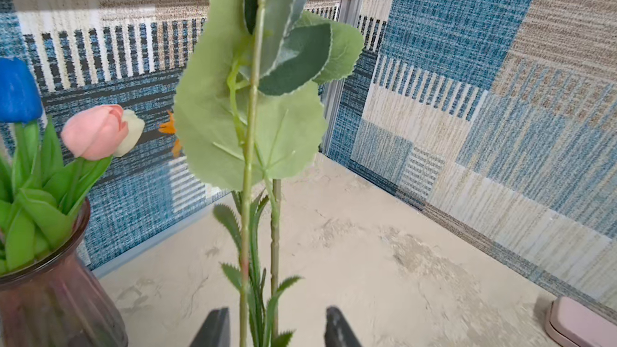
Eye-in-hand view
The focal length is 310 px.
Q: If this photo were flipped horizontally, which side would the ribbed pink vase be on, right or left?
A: Right
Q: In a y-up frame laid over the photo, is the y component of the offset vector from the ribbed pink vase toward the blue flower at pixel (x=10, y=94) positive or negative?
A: Positive
